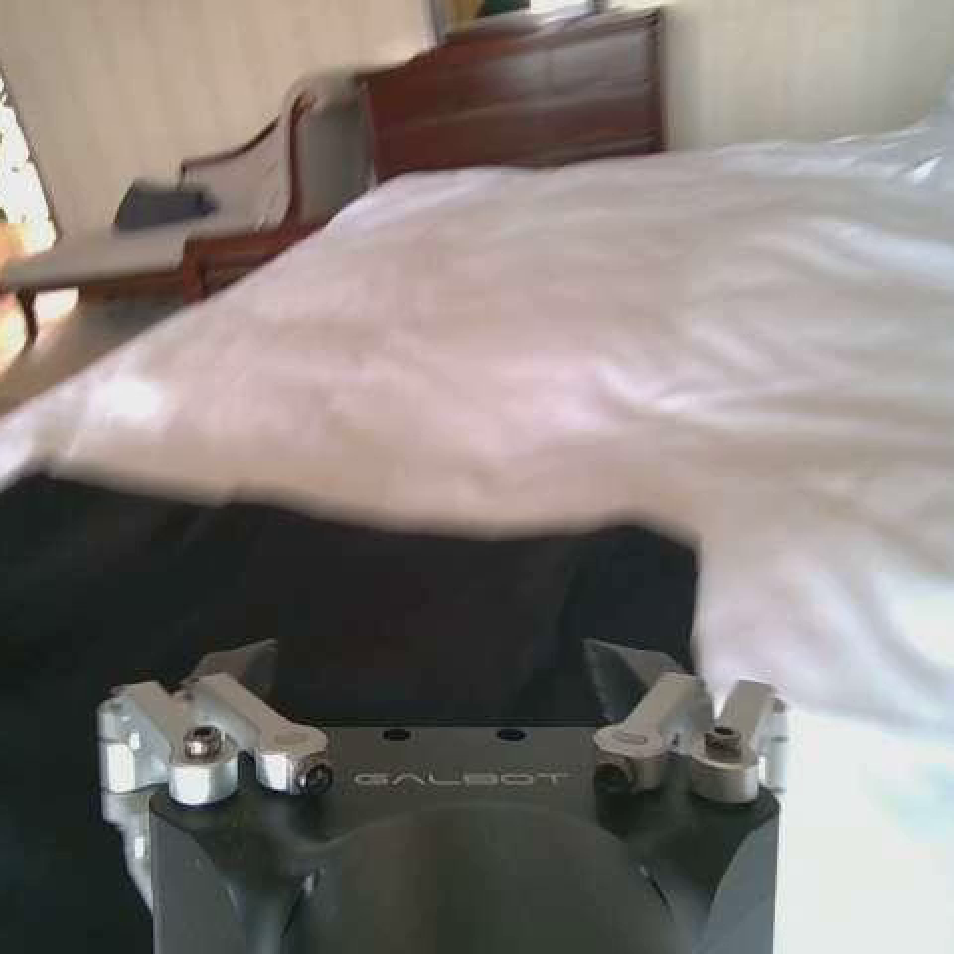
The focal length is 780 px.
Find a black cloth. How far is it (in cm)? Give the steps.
Pixel: (152, 203)
Opposite edges: (117, 208), (207, 192)
Size in pixels = sqrt((207 - 117)**2 + (208 - 192)**2) = 91 px
Actual size ~ 43.7 cm
Depth = focal length * actual size / size in pixels = 780 * 43.7 / 91 = 374.6 cm
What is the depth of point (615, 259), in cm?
88.1
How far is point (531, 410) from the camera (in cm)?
60.7
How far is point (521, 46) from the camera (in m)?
2.777
